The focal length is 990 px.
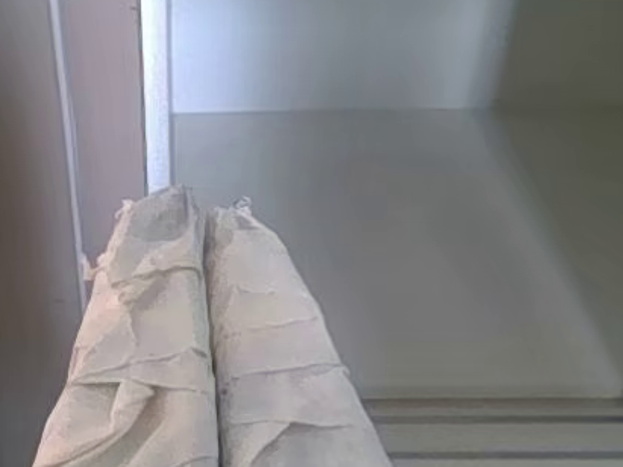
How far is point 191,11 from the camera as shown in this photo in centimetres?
115.5

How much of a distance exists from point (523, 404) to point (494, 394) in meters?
0.025

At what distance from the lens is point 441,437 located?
89.6 centimetres

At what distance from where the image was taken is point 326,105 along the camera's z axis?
1291 millimetres

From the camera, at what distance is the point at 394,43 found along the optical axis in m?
1.241

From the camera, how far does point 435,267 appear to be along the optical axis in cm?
107.4

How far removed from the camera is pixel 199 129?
4.028 ft

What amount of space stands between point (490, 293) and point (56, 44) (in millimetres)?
635

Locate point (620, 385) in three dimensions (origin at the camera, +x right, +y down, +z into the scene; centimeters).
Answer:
(27.0, 13.9, 96.0)

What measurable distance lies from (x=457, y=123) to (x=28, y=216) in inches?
30.48

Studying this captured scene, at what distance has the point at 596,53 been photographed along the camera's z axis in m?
1.292

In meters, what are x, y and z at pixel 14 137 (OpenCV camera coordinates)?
(-0.174, -0.057, 0.558)

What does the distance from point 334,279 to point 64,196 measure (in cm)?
48.8

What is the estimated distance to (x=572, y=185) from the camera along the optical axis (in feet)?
3.929

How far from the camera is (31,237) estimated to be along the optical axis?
615mm

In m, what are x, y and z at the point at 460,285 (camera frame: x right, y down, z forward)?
(0.143, 0.054, 1.055)
